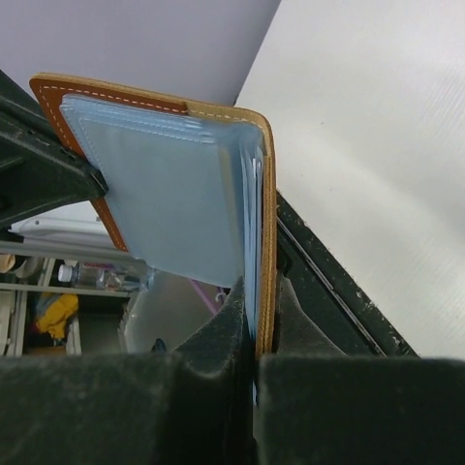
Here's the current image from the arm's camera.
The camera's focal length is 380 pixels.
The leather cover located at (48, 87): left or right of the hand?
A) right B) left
B) left
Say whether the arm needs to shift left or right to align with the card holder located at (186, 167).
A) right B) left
B) left
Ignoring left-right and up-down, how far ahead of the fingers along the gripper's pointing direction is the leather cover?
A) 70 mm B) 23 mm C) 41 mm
C) 41 mm
